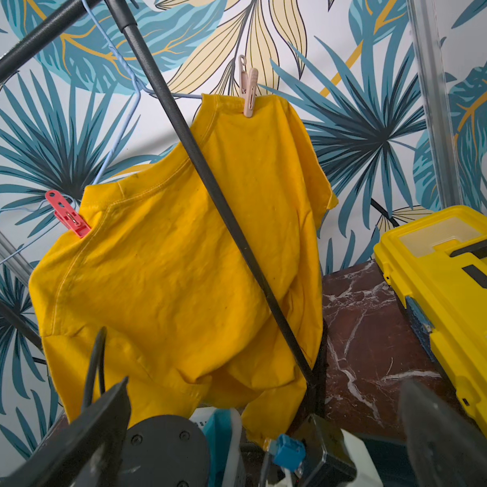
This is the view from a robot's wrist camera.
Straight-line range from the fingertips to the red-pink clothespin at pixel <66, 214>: 26.6 centimetres.
